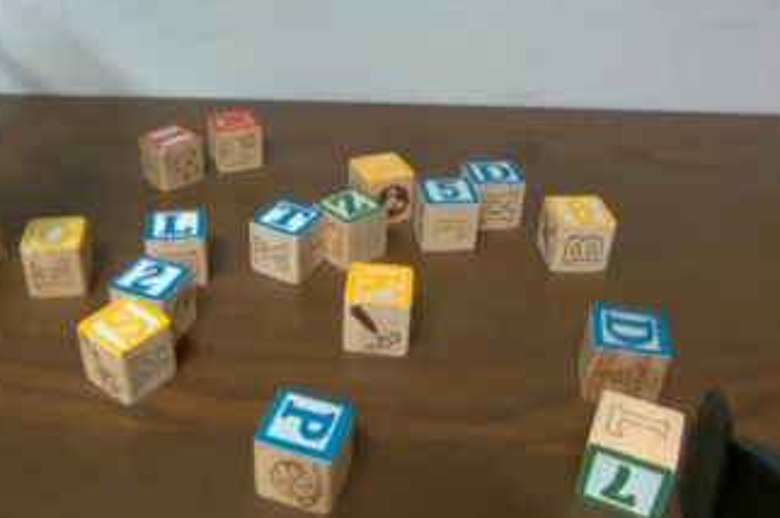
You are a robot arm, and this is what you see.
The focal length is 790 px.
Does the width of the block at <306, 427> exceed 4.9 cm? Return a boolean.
False

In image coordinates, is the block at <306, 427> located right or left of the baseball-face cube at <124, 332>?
Right.

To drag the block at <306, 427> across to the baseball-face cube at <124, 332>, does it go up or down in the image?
Up.

